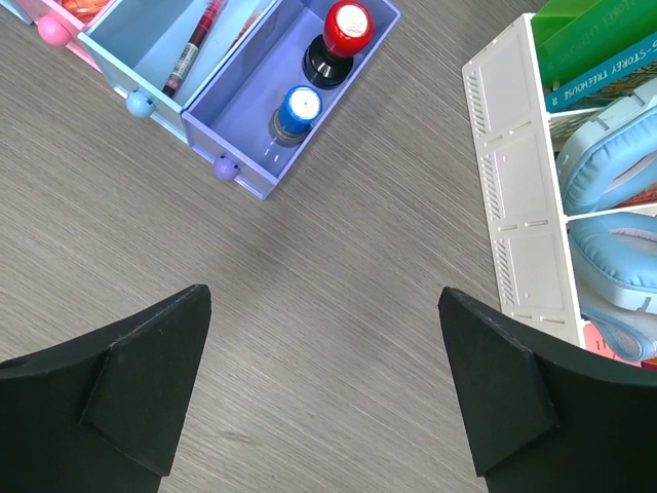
**Looking down the gripper's axis, how far ahead of the tips is the red pen located at (183, 64)?
A: 39 cm B: 23 cm**
B

**Depth of the purple tray located at (227, 120) from the viewer?
A: 7 cm B: 12 cm C: 20 cm D: 33 cm**
D

**need to line the fingers up with the red pen located at (183, 64), which way, left or right?
A: left B: right**
A

**The purple tray located at (227, 120) on the left side of the tool?
A: Yes B: No**
A

